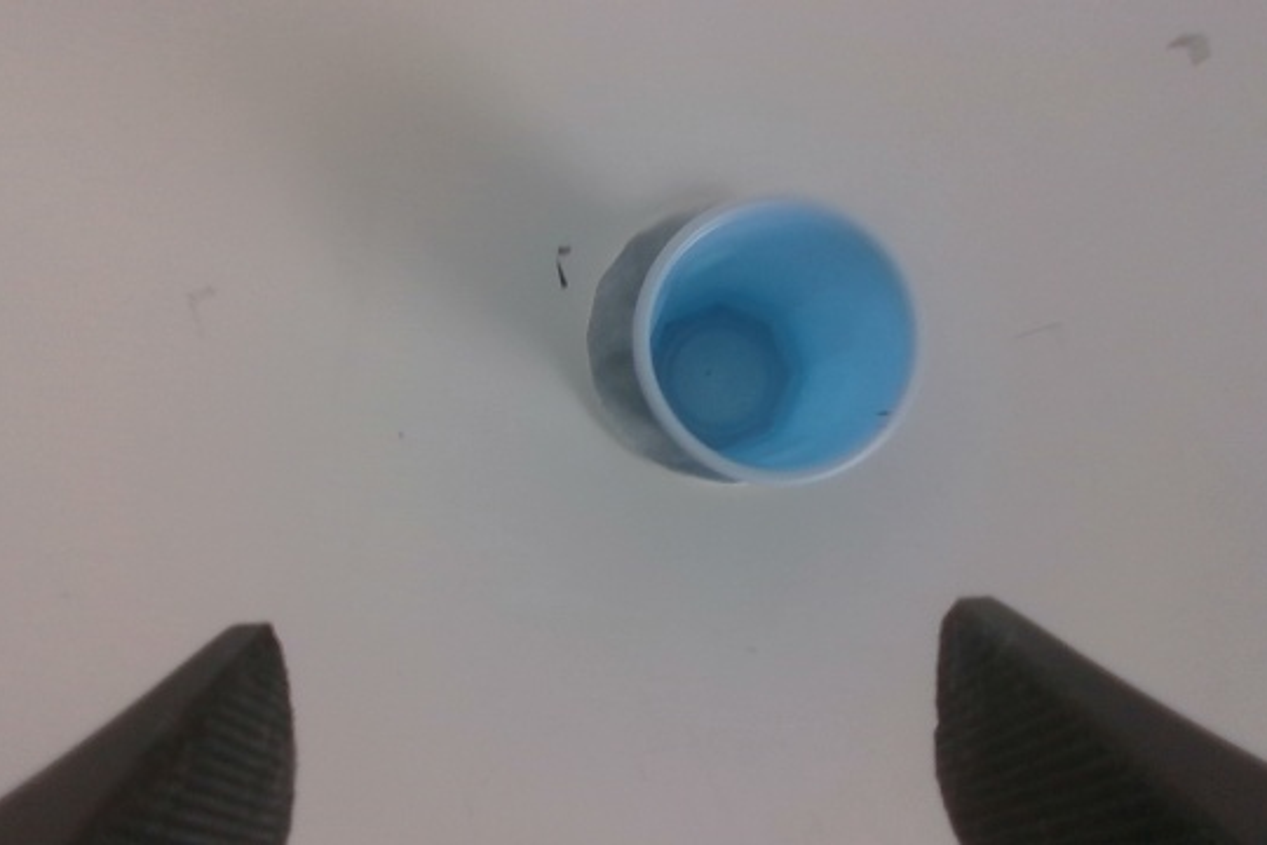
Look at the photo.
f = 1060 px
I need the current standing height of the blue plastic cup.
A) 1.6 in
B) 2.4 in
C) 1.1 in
B

